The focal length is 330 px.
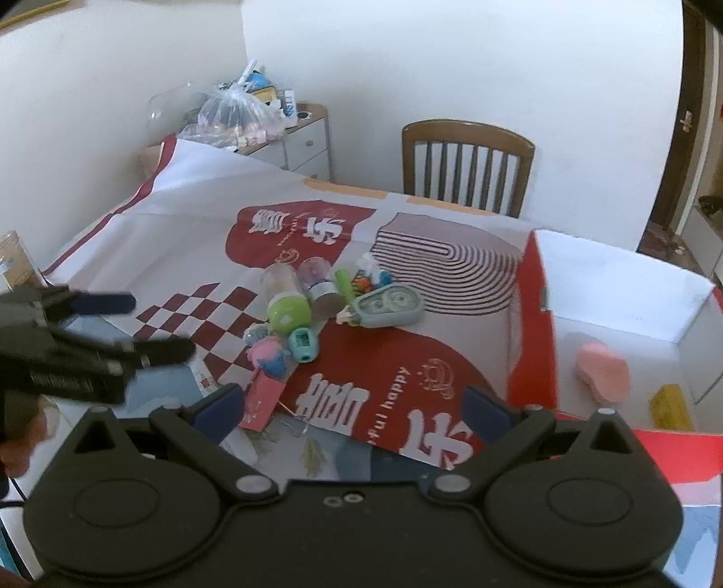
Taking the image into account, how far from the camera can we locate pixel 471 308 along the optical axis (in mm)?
371

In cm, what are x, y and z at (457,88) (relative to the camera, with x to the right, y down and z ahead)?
(34.3, -73.3, 90.8)

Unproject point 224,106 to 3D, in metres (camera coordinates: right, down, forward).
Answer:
(-0.367, -0.574, 0.776)

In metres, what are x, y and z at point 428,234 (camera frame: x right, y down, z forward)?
(0.108, -0.109, 0.476)

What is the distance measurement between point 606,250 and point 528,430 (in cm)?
31.7

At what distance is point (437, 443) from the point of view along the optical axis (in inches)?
10.26

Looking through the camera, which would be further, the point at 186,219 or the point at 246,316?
the point at 186,219

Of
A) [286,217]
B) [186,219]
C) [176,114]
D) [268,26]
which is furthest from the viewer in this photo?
[268,26]

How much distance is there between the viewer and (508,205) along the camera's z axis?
42.74 inches

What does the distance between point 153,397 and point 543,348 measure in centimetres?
36.7

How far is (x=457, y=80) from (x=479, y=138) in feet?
0.711

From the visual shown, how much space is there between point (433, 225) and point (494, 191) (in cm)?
76.1

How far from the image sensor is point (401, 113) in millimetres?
1045

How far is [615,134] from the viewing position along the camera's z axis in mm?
748

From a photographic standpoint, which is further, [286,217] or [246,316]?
[286,217]

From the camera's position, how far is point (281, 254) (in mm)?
467

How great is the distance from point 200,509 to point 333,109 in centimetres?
134.3

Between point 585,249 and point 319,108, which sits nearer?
point 585,249

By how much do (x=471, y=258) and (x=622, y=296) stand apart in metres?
0.207

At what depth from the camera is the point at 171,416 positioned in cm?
7.8

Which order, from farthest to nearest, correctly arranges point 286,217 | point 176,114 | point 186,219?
point 176,114 > point 186,219 > point 286,217

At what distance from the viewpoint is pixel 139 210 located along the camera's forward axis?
657mm

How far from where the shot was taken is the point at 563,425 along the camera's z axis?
0.251 feet
